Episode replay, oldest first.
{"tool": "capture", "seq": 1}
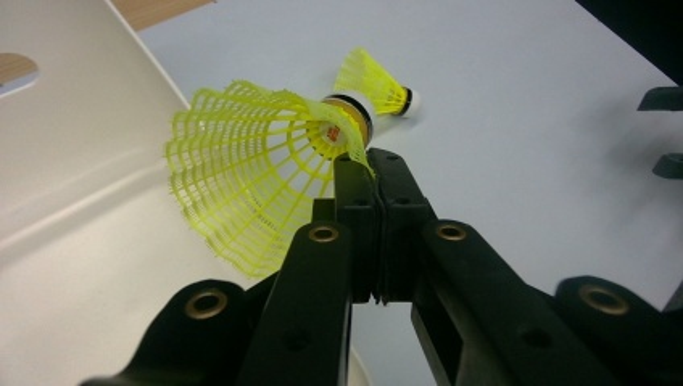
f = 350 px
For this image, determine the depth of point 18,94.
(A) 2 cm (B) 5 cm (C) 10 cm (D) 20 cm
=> (D) 20 cm
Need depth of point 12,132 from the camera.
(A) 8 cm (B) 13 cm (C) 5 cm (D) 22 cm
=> (D) 22 cm
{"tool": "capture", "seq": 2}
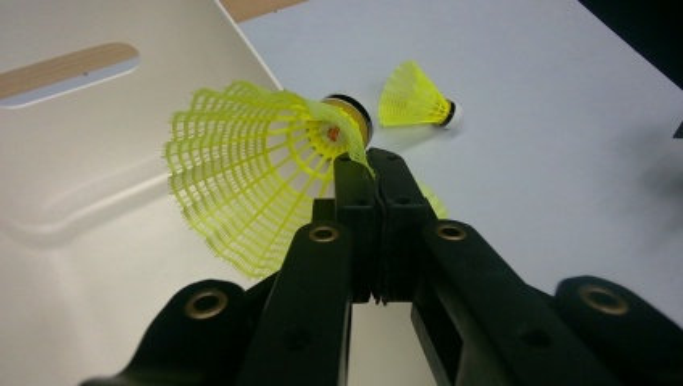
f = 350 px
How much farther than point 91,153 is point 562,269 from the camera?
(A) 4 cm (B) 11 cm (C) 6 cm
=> (C) 6 cm
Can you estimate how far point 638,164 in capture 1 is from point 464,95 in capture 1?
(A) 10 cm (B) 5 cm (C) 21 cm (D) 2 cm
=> (C) 21 cm
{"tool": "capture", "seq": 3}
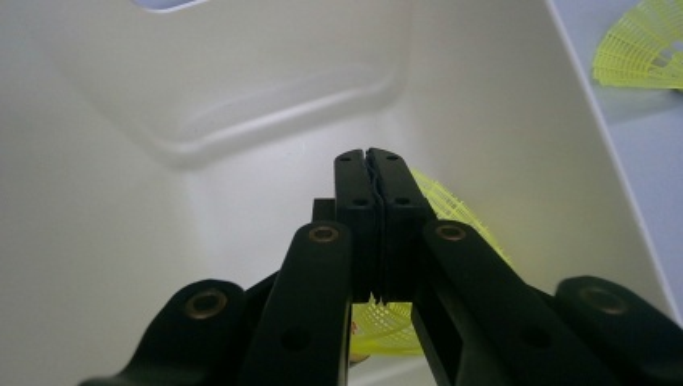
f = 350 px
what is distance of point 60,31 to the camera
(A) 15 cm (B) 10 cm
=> (A) 15 cm
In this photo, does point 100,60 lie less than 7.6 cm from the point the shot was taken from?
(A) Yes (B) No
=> (B) No
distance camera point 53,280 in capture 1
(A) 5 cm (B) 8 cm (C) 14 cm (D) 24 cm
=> (D) 24 cm
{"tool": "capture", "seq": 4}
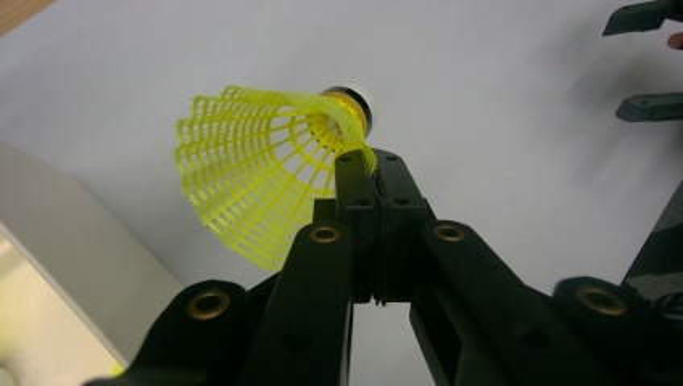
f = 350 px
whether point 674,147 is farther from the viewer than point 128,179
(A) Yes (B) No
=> (A) Yes
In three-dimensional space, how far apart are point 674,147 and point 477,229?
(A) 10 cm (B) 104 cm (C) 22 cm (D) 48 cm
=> (C) 22 cm
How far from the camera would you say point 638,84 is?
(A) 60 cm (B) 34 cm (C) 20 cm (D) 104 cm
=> (B) 34 cm
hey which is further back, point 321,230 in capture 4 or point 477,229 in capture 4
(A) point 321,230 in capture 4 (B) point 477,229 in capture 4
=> (B) point 477,229 in capture 4
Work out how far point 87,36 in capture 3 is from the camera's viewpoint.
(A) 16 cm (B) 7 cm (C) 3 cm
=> (A) 16 cm
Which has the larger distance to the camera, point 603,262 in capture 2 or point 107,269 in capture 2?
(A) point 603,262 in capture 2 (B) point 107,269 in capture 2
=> (A) point 603,262 in capture 2
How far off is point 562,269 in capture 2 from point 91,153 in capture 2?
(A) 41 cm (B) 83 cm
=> (A) 41 cm
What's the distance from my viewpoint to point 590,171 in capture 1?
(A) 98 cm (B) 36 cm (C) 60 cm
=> (B) 36 cm
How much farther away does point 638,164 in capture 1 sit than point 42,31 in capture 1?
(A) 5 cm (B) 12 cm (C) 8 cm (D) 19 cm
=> (D) 19 cm
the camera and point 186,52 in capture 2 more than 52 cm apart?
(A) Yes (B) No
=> (B) No
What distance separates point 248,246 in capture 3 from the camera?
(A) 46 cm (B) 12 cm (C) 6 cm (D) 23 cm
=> (D) 23 cm
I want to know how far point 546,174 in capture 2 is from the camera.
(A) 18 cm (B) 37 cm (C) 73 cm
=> (B) 37 cm
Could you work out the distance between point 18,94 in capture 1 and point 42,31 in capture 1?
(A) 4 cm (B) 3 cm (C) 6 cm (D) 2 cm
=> (A) 4 cm
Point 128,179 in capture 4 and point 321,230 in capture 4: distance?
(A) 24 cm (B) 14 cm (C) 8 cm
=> (A) 24 cm
